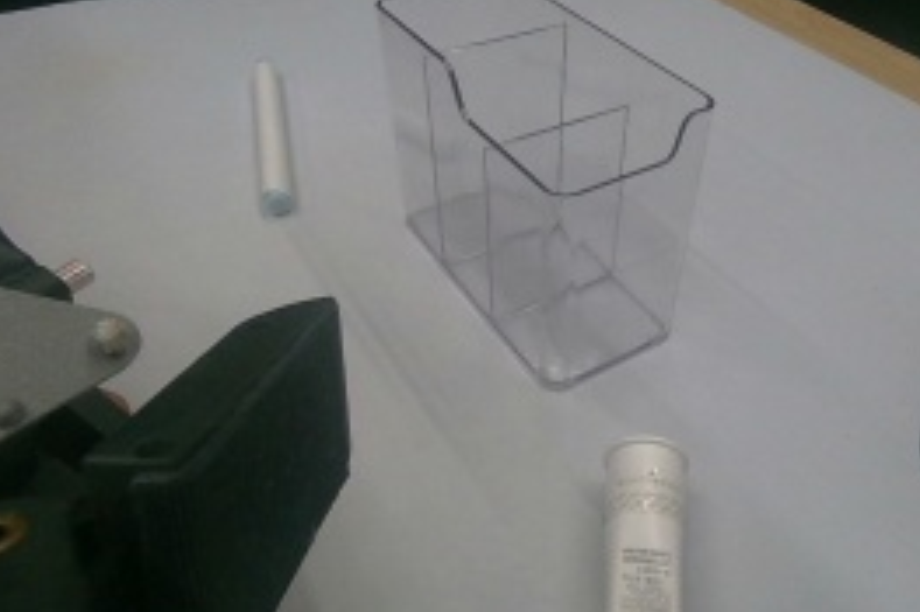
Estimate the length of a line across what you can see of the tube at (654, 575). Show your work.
Real size ≈ 1.9 cm
Edge pixels: (612, 574), (682, 576)
Size in pixels = √((682 − 612)² + (576 − 574)²) = 70 px
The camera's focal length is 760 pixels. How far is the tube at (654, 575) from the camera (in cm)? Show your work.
Distance from the camera = focal length × real size ÷ size in pixels = 760 × 1.9 ÷ 70 = 20.6 cm
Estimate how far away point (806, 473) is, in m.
0.26
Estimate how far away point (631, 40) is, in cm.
51.2
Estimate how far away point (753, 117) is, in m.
0.44
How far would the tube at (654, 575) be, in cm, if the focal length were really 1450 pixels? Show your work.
Distance from the camera = focal length × real size ÷ size in pixels = 1450 × 1.9 ÷ 70 = 39.4 cm
